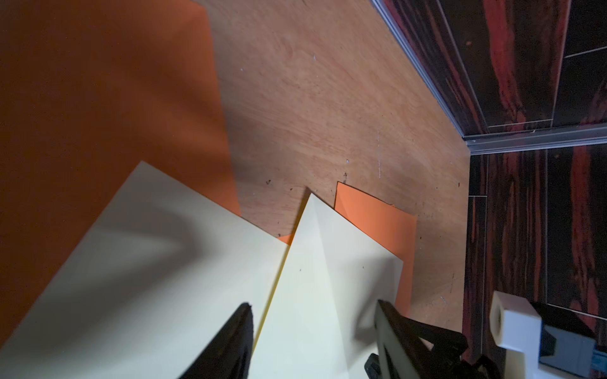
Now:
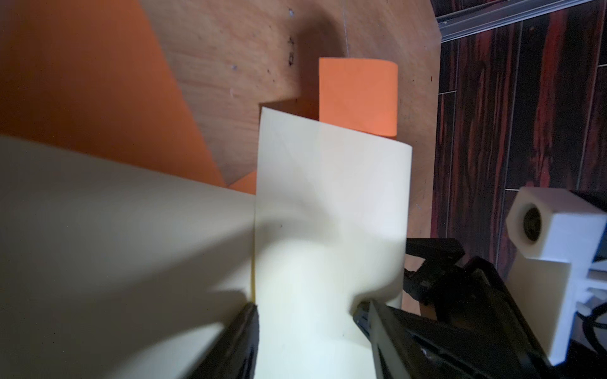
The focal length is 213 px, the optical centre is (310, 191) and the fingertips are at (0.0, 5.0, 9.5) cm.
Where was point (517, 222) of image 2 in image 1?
[495, 319]
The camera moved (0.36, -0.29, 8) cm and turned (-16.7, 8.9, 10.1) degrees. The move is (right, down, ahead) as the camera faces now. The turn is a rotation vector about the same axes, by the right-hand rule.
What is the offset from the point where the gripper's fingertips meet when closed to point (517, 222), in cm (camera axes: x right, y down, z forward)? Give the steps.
Same point in image 1: (495, 319)
Lens distortion: small
With the camera's turn undone = (495, 319) rotated by (16.7, -8.9, -10.1) degrees = (441, 213)
Shift in x = 441 - 517 = -76 px
Pixels from centre = 441 - 310 = 131 px
Depth = (focal length * move right - pixels from centre * move ahead) / shift = (213 * 0.36 - 131 * 8) / (-76) = (76.68 - 1048) / (-76) = -971.32 / (-76) = 12.8 cm
Right of the camera ≈ 12.4 cm
Down from the camera ≈ 1.7 cm
Offset = (right, down, depth) - fingertips = (12.4, 1.7, 12.8) - (0.0, 5.0, 9.5) = (12.4, -3.3, 3.3) cm
Between the fingers? no
